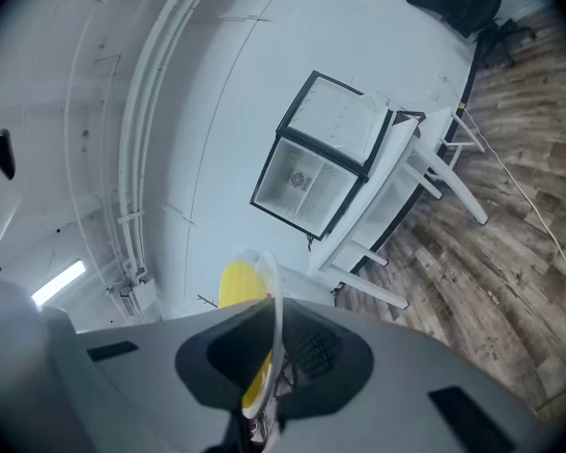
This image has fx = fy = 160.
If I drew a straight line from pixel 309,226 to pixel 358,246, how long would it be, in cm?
approx. 62.3 cm
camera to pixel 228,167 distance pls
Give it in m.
approx. 1.515 m
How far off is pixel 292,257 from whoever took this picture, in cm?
approx. 177.0 cm
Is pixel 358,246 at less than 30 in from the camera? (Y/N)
N
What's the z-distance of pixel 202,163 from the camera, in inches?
approx. 61.0 in
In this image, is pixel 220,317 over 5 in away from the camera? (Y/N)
N
